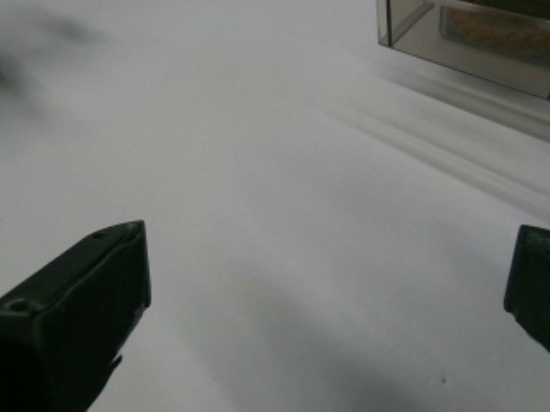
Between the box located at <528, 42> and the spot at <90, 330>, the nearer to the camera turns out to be the spot at <90, 330>.
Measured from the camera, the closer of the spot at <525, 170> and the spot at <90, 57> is the spot at <525, 170>.
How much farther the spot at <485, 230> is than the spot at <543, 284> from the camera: 7.5 centimeters.
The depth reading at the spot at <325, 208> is 17.5 centimeters.
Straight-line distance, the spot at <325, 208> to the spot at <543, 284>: 10.7 centimeters.
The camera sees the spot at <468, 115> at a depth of 18.2 centimeters.
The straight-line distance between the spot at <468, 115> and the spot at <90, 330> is 18.6 centimeters.
